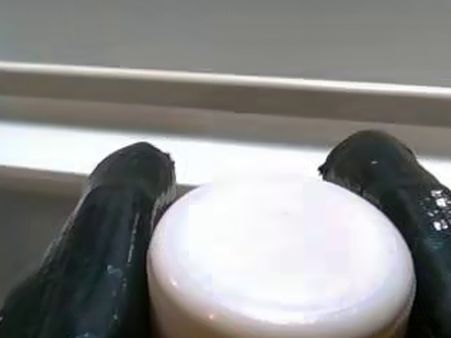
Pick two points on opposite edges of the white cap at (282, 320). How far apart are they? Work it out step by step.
Actual span: about 2.6 cm
Endpoints: (153, 320), (405, 320)
Apparent span = 405 - 153 = 252 px
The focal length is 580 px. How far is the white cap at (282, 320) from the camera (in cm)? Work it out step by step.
Depth = focal length * actual span / apparent span = 580 * 2.6 / 252 = 6.0 cm
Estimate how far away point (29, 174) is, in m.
0.26
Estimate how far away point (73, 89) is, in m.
0.25
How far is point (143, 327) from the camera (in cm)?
6.3
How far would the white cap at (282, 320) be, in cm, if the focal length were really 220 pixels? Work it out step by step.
Depth = focal length * actual span / apparent span = 220 * 2.6 / 252 = 2.3 cm
